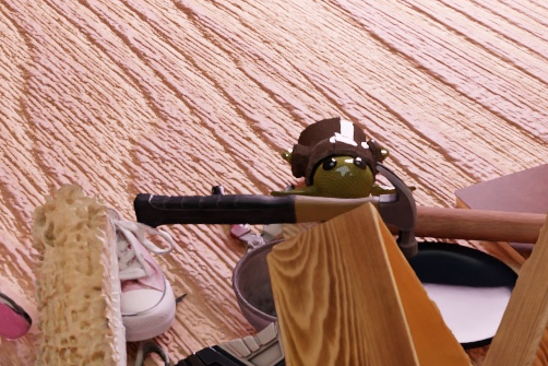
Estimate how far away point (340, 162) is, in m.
1.239
